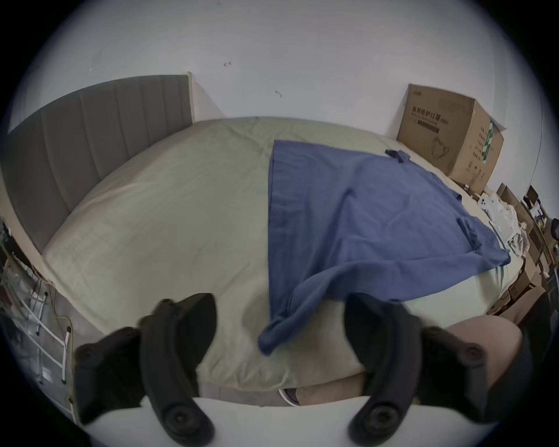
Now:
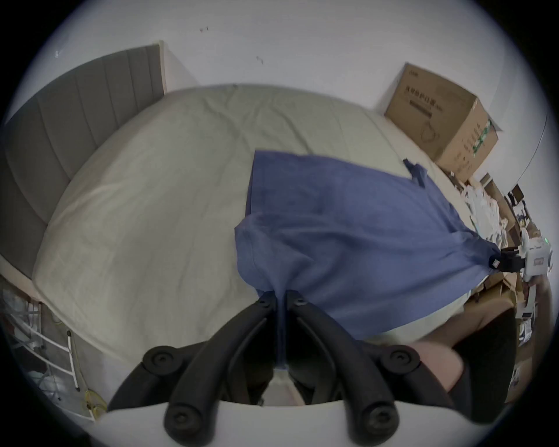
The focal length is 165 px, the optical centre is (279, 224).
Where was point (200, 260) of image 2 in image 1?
[220, 238]
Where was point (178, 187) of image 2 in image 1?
[206, 185]
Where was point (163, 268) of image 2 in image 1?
[182, 244]
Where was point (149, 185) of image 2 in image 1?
[179, 183]
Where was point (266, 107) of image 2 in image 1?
[286, 133]
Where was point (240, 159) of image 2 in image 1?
[264, 167]
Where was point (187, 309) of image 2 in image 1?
[198, 282]
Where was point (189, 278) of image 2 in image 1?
[207, 253]
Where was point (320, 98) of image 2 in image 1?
[334, 126]
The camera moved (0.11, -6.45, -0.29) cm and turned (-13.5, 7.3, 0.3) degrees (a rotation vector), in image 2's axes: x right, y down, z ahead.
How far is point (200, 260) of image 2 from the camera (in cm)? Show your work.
In image 1: (220, 238)
Lens distortion: too large to triangulate
Depth ≈ 17.0 cm
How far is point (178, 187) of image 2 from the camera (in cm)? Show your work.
In image 1: (206, 185)
Lens distortion: too large to triangulate
Depth ≈ 22.0 cm
